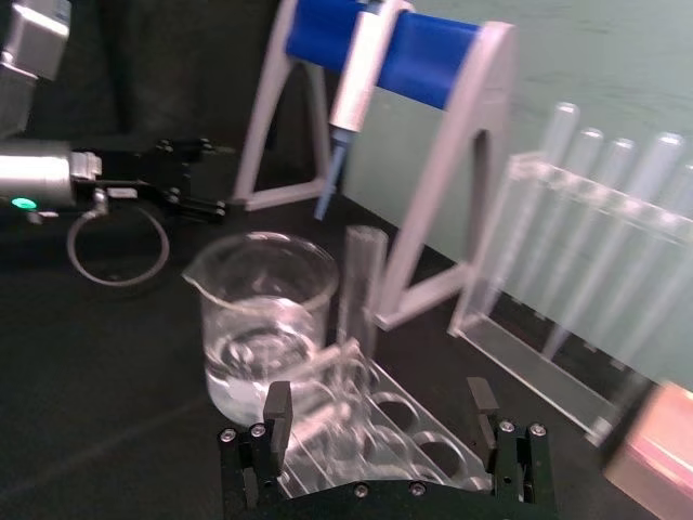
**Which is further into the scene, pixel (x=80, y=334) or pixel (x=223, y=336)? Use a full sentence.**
In terms of distance to the camera, between pixel (x=80, y=334) and pixel (x=223, y=336) the larger belongs to pixel (x=80, y=334).

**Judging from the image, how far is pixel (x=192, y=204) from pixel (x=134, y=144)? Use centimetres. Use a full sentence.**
The segment joining pixel (x=192, y=204) and pixel (x=134, y=144) has a length of 41.5 cm.

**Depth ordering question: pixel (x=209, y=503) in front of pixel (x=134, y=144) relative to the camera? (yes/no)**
Yes

